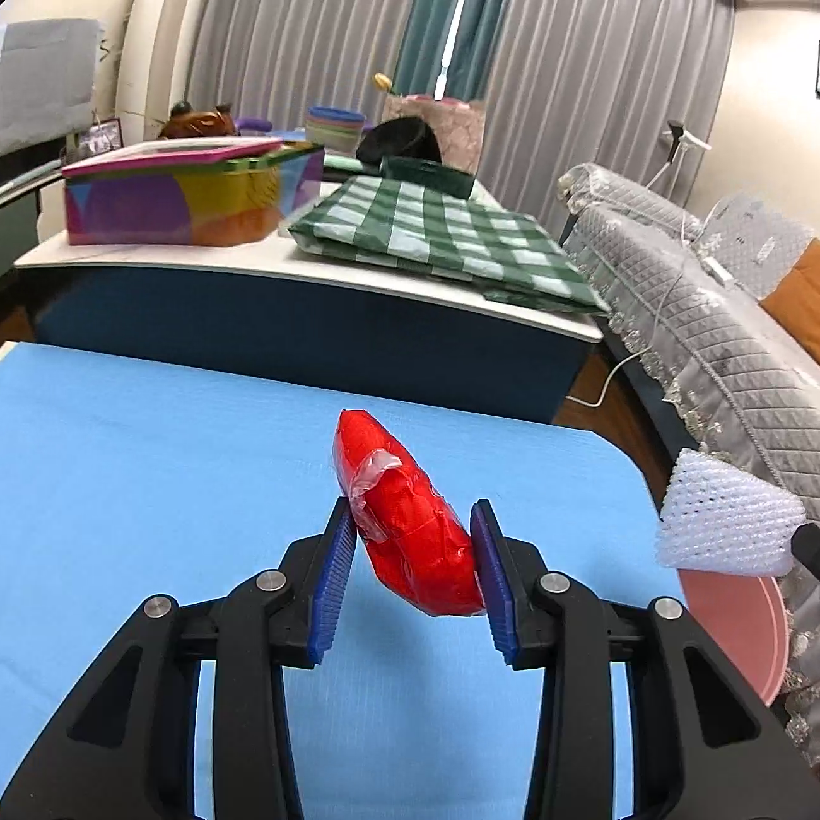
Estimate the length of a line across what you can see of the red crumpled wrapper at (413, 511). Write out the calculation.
True size ≈ 2.7 cm
Edges: (360, 532), (444, 499)
Size in pixels = √((444 − 360)² + (532 − 499)²) = 90 px
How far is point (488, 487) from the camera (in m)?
0.28
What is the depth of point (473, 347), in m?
0.30
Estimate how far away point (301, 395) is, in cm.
30.9
